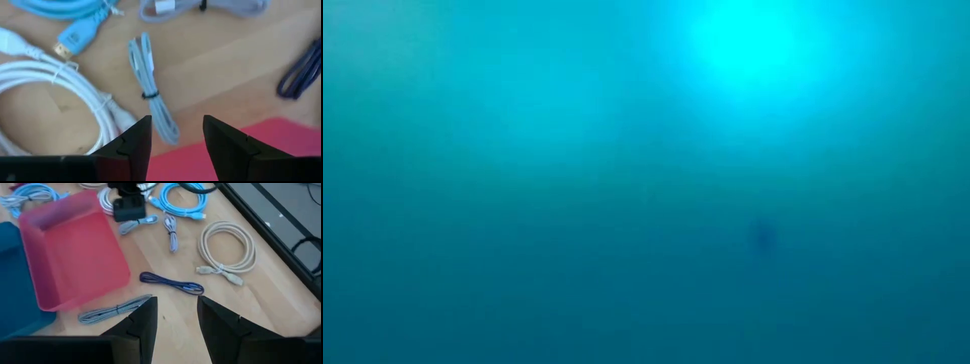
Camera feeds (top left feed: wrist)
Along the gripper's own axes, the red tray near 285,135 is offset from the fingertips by 0.130 meters right, 0.054 meters down and 0.060 meters forward.
